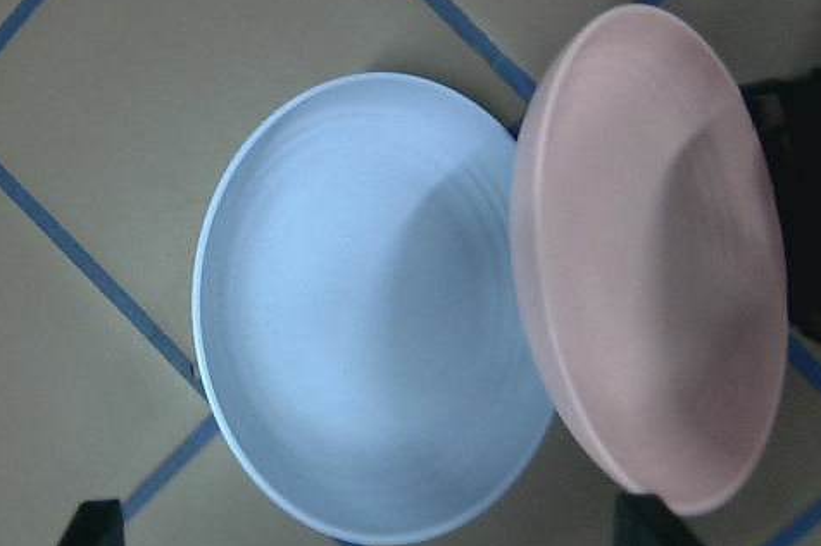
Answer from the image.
Is the plate seen at (x=378, y=400) within a radius of 10 cm around the gripper fingertips?
Answer:
No
